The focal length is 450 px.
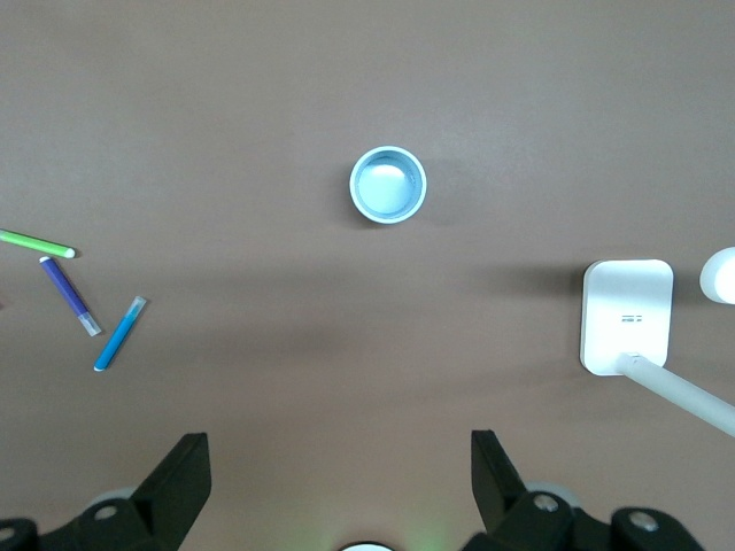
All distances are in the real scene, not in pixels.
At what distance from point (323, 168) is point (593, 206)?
0.38 m

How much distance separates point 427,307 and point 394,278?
6.4 cm

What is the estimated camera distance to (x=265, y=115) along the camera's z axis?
1.980 ft

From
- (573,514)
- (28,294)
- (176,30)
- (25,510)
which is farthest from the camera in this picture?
(25,510)

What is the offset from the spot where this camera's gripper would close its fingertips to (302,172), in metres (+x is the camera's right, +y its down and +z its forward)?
(-0.083, -0.205, 0.452)

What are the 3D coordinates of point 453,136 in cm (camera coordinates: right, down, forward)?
(11.3, -19.2, 60.3)

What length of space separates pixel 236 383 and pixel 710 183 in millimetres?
733

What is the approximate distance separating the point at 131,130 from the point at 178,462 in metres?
0.61

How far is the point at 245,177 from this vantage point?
0.62 meters

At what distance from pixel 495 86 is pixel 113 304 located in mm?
625

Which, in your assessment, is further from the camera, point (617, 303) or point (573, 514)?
point (617, 303)

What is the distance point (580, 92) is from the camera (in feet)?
1.93

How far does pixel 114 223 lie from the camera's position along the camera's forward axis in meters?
0.63

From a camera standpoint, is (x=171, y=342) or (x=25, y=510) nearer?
(x=171, y=342)

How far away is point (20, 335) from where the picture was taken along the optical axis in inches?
26.14

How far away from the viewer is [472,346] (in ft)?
2.14

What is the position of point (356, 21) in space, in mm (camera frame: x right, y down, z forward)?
(-18, -337, 580)

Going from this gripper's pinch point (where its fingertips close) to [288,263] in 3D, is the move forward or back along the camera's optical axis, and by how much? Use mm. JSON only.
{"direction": "forward", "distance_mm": 473}

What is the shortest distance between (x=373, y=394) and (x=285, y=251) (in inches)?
9.80

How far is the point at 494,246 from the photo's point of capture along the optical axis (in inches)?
24.66

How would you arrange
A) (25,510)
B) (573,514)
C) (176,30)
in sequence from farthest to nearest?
(25,510) > (176,30) > (573,514)

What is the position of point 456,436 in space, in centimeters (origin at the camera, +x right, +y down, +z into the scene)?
(13.2, 24.3, 67.6)

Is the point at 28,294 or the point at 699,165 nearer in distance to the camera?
the point at 699,165

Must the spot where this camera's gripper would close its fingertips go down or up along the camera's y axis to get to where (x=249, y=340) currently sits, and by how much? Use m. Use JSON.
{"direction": "down", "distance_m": 0.034}

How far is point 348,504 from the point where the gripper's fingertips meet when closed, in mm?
614

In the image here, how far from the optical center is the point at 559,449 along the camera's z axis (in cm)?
67.6

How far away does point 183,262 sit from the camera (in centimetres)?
64.0
